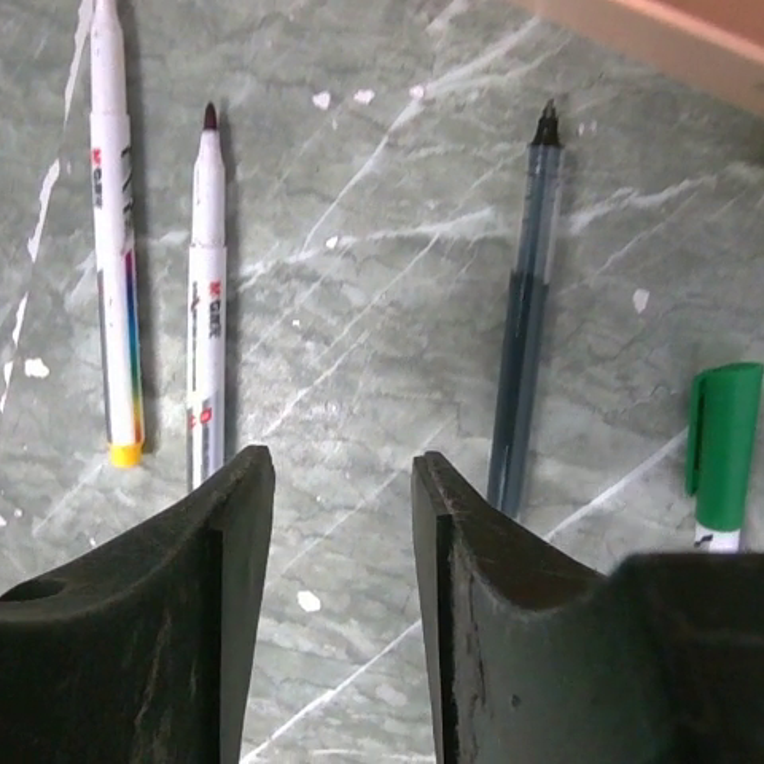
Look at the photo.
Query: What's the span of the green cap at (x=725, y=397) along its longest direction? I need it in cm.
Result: 4.1
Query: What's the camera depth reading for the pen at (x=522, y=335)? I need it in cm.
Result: 17.0
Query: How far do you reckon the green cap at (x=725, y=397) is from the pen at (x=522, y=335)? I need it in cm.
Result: 4.9
